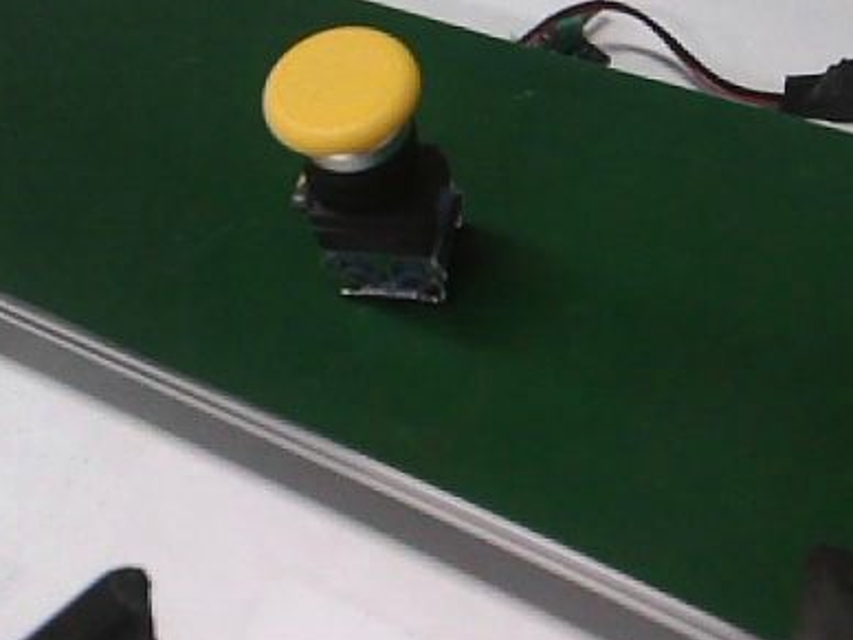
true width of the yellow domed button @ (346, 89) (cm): 3.5
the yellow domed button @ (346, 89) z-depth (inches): 9.5
